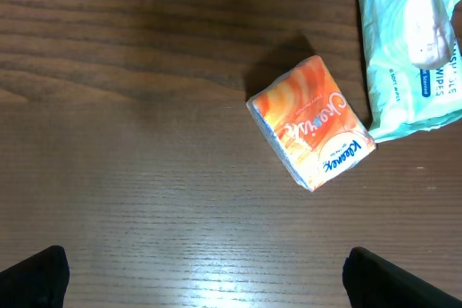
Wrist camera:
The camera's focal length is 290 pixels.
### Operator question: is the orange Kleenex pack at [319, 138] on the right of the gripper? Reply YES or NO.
YES.

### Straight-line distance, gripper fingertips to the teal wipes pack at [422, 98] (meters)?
Close to 0.176m.

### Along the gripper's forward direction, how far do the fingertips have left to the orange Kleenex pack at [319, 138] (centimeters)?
About 9.8cm.

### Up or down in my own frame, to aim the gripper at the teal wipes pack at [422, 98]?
You'd move up.

